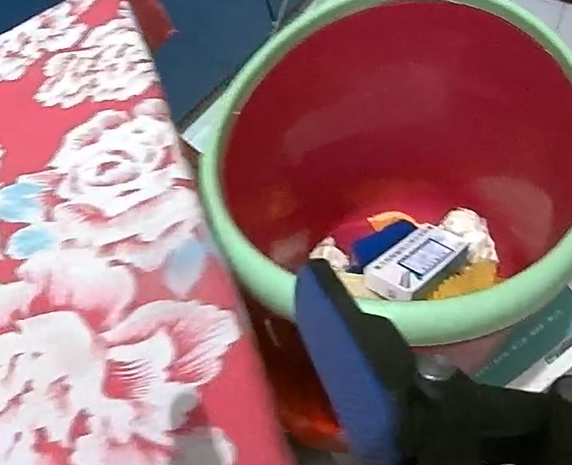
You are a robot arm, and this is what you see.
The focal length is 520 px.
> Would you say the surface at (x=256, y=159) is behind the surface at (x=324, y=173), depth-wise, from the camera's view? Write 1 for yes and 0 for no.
0
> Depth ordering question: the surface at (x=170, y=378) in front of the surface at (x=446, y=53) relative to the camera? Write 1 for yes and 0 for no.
1
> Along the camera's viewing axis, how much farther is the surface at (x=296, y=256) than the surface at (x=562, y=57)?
Around 0.19m.
